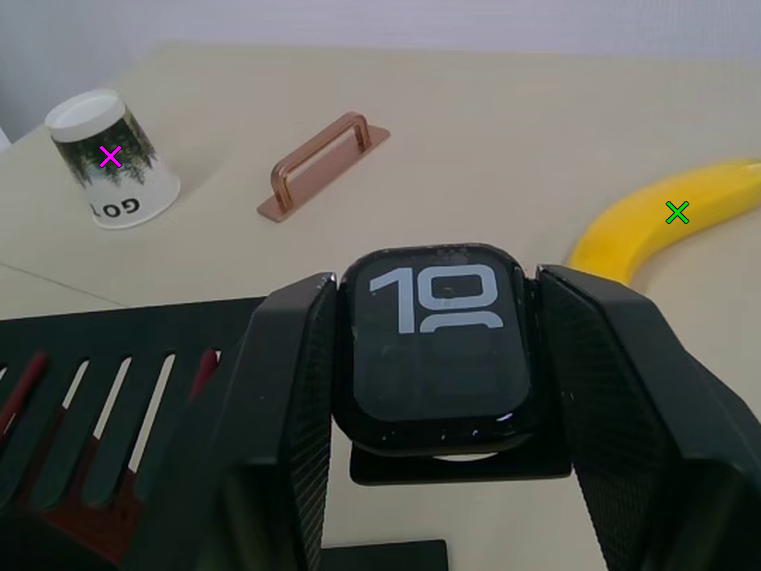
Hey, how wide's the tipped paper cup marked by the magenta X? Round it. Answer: 6 cm
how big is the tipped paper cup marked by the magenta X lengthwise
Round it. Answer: 11 cm
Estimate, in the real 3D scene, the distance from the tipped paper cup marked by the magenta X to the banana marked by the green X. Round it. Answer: 40 cm
